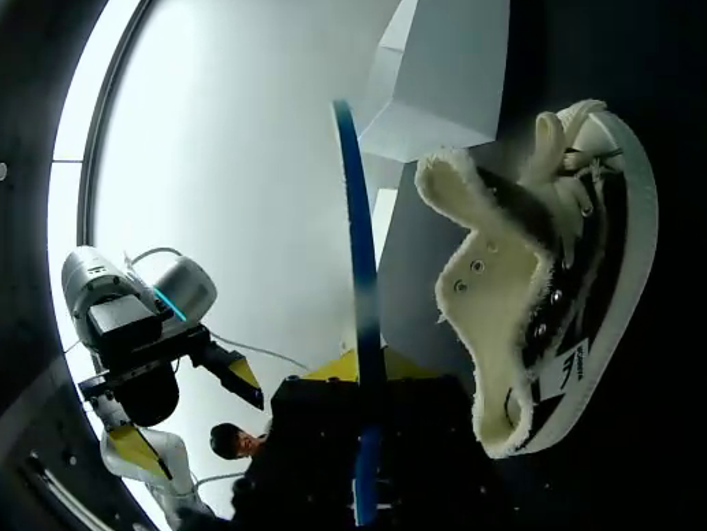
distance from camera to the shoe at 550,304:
10.9 cm
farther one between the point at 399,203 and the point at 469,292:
the point at 399,203
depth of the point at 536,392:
12.2 cm
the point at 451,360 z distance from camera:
32.7 cm
